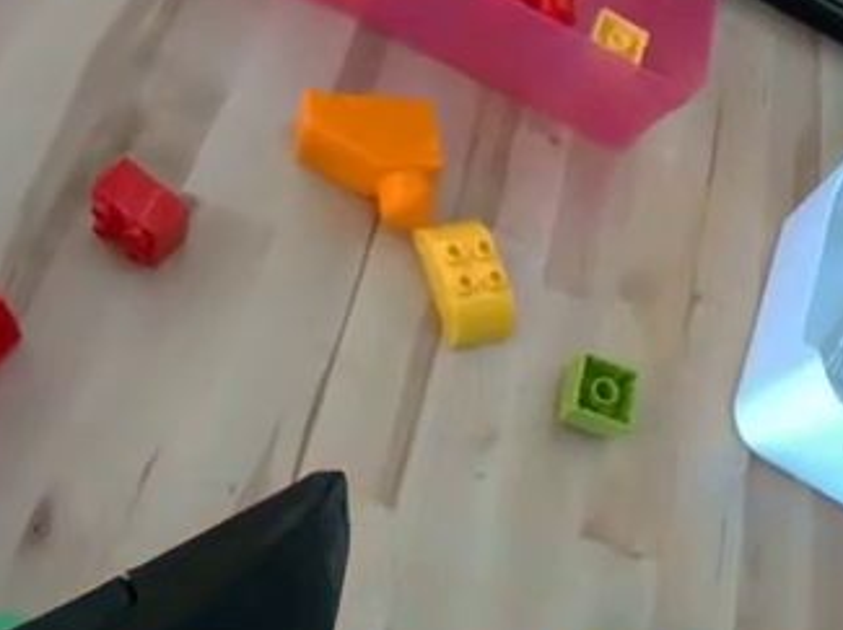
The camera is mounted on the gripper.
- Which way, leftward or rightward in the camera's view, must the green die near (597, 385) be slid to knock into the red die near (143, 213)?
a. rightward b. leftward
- b.
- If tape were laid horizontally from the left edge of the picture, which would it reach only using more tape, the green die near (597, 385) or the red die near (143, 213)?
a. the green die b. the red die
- a.
